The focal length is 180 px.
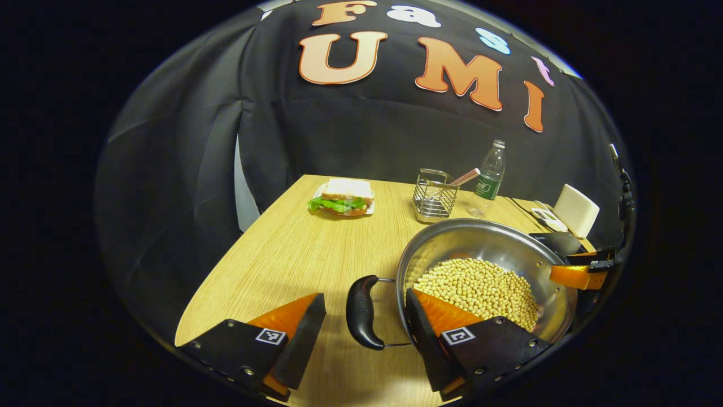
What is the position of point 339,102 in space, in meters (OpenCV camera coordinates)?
(-0.071, -0.423, 0.537)

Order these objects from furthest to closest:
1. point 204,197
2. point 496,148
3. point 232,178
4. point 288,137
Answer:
1. point 288,137
2. point 232,178
3. point 204,197
4. point 496,148

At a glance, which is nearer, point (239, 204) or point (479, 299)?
point (479, 299)

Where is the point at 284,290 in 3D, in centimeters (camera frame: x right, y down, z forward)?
(-9.5, 11.7, 19.2)

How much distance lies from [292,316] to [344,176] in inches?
26.18

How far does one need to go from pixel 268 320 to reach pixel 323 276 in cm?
13.9

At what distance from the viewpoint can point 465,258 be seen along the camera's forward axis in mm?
238

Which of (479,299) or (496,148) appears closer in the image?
(479,299)

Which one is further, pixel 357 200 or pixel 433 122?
pixel 433 122

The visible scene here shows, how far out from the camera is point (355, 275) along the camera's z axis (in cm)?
23.3

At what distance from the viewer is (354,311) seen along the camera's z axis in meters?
0.107

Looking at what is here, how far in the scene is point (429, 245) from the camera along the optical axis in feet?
0.670

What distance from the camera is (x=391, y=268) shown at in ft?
0.827

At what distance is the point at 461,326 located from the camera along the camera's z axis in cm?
6.9

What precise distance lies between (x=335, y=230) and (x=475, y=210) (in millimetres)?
371

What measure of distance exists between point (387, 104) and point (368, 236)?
513 millimetres

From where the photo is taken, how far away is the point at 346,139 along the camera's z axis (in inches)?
24.60

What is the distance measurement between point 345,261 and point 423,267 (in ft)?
0.368

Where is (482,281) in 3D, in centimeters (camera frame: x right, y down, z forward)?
(17.1, 11.7, 19.0)

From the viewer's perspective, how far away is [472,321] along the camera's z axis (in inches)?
2.83

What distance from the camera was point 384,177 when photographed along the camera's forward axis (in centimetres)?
70.3

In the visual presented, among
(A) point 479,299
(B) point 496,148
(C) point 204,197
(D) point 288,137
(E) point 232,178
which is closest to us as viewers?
(A) point 479,299

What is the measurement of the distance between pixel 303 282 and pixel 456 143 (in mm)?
686
